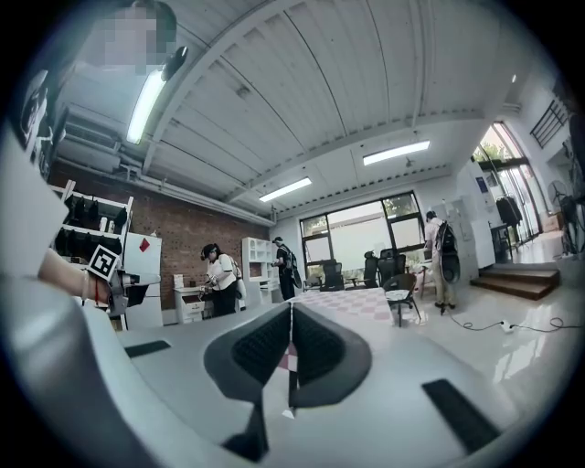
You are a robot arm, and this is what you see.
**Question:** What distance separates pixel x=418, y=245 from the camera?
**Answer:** about 2.88m

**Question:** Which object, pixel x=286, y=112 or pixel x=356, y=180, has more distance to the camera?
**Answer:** pixel x=356, y=180

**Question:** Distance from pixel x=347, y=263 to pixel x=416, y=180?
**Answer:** about 2.95m

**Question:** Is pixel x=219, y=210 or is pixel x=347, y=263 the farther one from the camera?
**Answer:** pixel x=347, y=263

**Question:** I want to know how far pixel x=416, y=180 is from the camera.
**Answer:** about 2.76m

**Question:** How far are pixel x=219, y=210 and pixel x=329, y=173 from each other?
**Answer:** about 2.71m

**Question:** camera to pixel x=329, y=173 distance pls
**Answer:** about 2.86m

